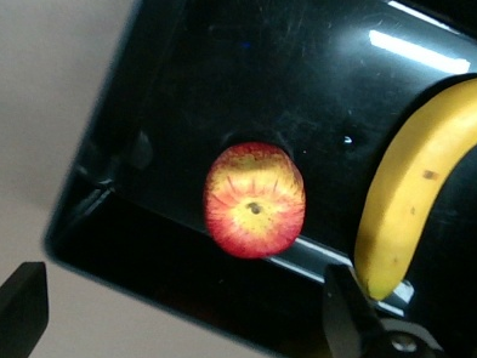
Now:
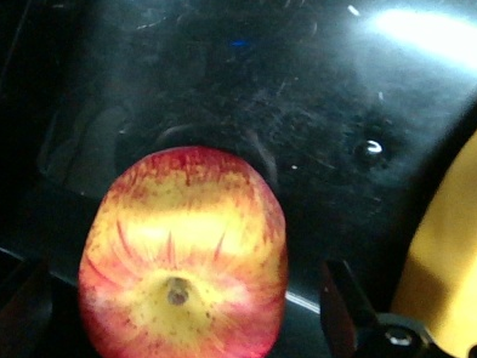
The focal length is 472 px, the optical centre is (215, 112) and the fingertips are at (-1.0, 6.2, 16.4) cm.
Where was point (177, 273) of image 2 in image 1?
[256, 199]
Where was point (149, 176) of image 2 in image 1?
[235, 157]
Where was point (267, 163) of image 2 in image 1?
[288, 150]
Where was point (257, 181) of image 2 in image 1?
[288, 158]
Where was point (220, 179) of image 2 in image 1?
[271, 156]
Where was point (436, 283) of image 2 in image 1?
[378, 207]
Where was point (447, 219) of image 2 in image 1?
[383, 175]
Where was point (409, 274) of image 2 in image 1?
[366, 206]
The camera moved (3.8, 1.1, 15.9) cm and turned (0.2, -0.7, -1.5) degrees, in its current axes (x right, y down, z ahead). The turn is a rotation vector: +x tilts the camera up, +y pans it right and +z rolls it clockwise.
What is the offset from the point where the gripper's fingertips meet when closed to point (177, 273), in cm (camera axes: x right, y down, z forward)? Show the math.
Same point in image 1: (256, 199)
Lens distortion: small
Without the rotation = (256, 199) rotated by (-0.2, 0.7, 1.5) degrees = (260, 202)
Shift in x = 260 − 177 = 83 px
Pixels from centre = 260 − 215 = 45 px
Depth = (focal length × move right − pixels from centre × move ahead) / shift = (472 × 3.8 − 45 × 15.9) / 83 = (1793.6 − 715.5) / 83 = 1078.1 / 83 = 13.0 cm
Right of the camera = (x − centre x) × depth / focal length = (177 − 215) × 13.0 / 472 = -1.0 cm
Down from the camera = (y − centre y) × depth / focal length = (273 − 112) × 13.0 / 472 = 4.4 cm
From the fingertips = (right, down, depth) − fingertips = (-1.0, 4.4, 13.0) − (-1.0, 6.2, 16.4) = (0.0, -1.8, -3.4) cm
Between the fingers? no
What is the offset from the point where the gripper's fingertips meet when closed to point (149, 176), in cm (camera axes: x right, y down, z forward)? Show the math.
Same point in image 1: (235, 157)
Lens distortion: small
Without the rotation = (235, 157) rotated by (-0.2, 0.7, 1.5) degrees = (240, 159)
Shift in x = 240 − 149 = 91 px
Pixels from centre = 240 − 215 = 25 px
Depth = (focal length × move right − pixels from centre × move ahead) / shift = (472 × 3.8 − 25 × 15.9) / 91 = (1793.6 − 397.5) / 91 = 1396.1 / 91 = 15.3 cm
Right of the camera = (x − centre x) × depth / focal length = (149 − 215) × 15.3 / 472 = -2.1 cm
Down from the camera = (y − centre y) × depth / focal length = (176 − 112) × 15.3 / 472 = 2.1 cm
From the fingertips = (right, down, depth) − fingertips = (-2.1, 2.1, 15.3) − (-1.0, 6.2, 16.4) = (-1.1, -4.1, -1.1) cm
Between the fingers? no
